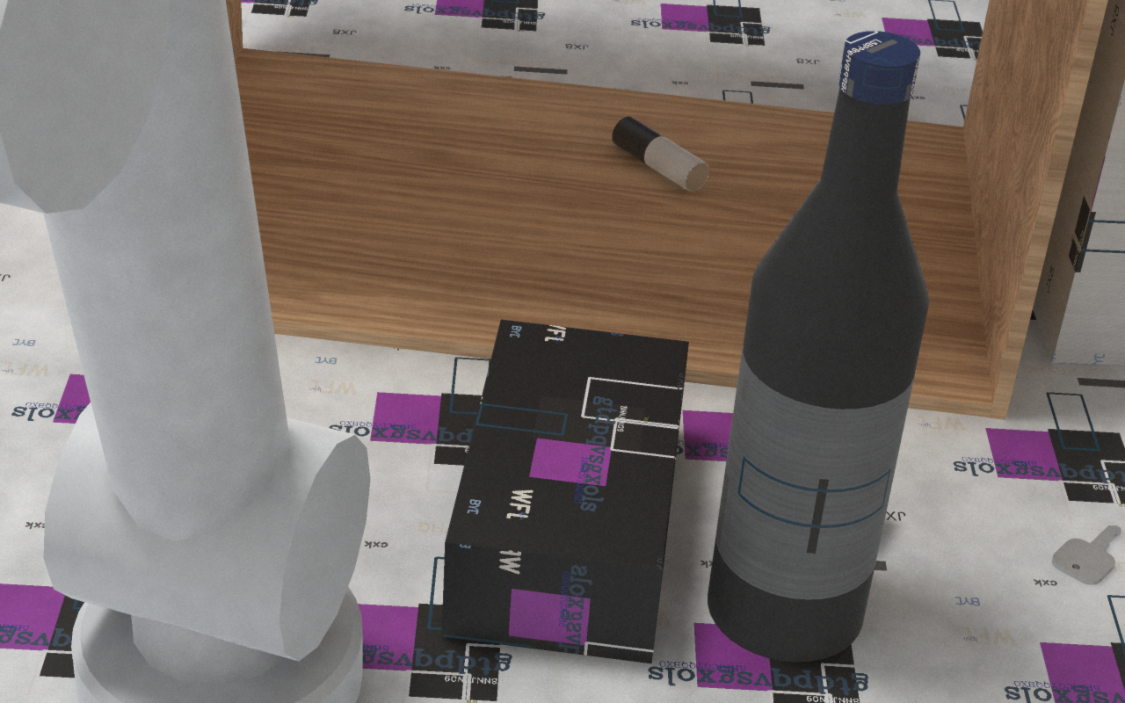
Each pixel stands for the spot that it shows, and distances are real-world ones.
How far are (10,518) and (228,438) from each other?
0.27 m

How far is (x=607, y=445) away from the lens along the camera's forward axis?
3.136ft

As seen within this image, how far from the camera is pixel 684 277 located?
1.17 metres

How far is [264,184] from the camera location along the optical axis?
4.028 feet

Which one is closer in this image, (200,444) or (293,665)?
(200,444)

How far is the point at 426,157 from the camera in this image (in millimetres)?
1266

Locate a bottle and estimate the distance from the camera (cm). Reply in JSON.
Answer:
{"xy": [824, 382], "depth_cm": 83.5}

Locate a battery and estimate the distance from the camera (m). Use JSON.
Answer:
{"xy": [660, 154], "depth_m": 1.254}

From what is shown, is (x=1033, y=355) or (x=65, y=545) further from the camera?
(x=1033, y=355)

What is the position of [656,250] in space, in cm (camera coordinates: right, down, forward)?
(5.6, -6.1, 119.4)

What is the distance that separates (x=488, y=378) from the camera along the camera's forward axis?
3.261 feet

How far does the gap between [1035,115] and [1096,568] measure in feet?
0.80

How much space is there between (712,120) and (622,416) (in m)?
0.41

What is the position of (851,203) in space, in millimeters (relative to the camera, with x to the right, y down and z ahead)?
(118, -60, 809)

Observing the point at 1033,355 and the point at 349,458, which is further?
the point at 1033,355

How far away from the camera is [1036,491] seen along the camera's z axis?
1044mm

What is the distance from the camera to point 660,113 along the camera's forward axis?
52.40 inches

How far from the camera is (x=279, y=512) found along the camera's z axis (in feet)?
2.58

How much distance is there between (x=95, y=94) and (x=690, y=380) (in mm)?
594
